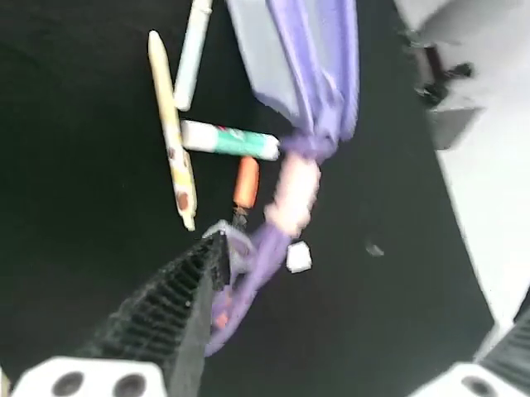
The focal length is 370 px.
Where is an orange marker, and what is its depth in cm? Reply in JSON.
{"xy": [245, 192], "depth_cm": 31.8}
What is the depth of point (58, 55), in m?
0.24
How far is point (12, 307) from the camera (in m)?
0.23
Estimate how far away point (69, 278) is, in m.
0.25
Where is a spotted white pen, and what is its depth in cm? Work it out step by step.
Pixel: (177, 156)
Edge pixels: (154, 31), (192, 230)
Size in the image = √((192 - 154)² + (230 - 31)²) = 203 px
Actual size ≈ 15.2 cm
Depth = focal length × actual size / size in the image = 370 × 15.2 / 203 = 27.7 cm
